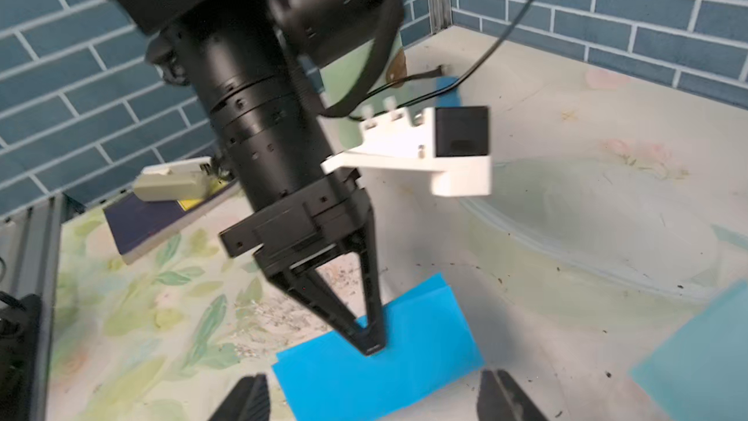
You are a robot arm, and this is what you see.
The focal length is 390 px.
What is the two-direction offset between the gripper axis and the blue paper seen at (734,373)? The sideways and vertical offset from the gripper's axis to the blue paper seen at (734,373) is 23.7 cm to the right and 13.5 cm down.
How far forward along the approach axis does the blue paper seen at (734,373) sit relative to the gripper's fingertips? The approach-axis offset between the TCP and the blue paper seen at (734,373) is 10.7 cm.
